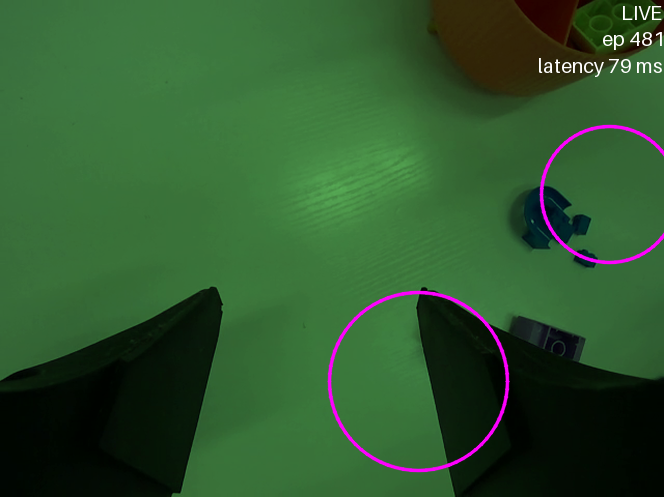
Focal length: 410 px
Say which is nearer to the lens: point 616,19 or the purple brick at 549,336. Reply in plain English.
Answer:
Point 616,19.
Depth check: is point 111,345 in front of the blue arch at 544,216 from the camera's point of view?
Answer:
Yes.
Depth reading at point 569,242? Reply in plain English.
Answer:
Somewhere near 0.346 m.
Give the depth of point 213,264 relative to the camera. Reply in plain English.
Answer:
It's about 0.285 m away.
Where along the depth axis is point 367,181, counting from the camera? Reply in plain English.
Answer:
Somewhere near 0.308 m.
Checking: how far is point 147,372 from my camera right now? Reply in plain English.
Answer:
About 0.093 m from the camera.
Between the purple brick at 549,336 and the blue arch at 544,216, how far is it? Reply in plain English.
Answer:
Just about 0.096 m.
